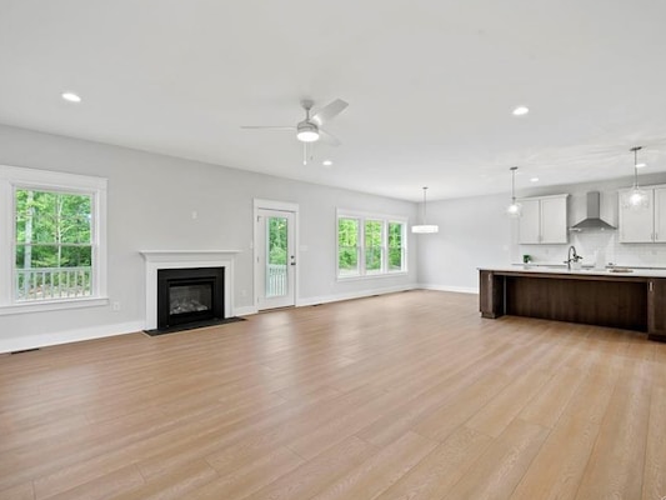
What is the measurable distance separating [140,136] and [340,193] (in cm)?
469

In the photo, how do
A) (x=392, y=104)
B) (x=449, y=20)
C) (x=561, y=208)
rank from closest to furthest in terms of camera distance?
(x=449, y=20)
(x=392, y=104)
(x=561, y=208)

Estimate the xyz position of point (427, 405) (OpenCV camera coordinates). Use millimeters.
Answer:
(748, 1225, 2650)

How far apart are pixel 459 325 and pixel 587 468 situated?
11.7 feet

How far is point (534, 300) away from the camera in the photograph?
5.92m

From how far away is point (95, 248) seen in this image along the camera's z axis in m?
4.89

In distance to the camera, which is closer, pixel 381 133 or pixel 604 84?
pixel 604 84

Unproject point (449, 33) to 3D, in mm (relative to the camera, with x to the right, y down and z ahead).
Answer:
(820, -1525, 2383)

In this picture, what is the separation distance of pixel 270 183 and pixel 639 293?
645cm

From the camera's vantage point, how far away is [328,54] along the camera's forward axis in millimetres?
2658

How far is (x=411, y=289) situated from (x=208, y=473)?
358 inches

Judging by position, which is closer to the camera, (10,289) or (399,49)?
(399,49)

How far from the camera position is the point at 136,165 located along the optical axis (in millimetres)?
5246

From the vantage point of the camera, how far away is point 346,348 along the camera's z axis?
13.9ft

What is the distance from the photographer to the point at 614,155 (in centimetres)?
539

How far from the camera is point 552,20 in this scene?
7.37ft

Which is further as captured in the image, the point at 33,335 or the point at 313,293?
the point at 313,293

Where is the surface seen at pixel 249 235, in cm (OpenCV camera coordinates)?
(-161, -27, 659)

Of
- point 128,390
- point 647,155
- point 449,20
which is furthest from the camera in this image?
point 647,155

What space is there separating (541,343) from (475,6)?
156 inches

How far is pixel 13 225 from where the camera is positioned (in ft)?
14.0

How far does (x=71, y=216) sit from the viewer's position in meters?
4.77

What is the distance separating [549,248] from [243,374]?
7.93 m
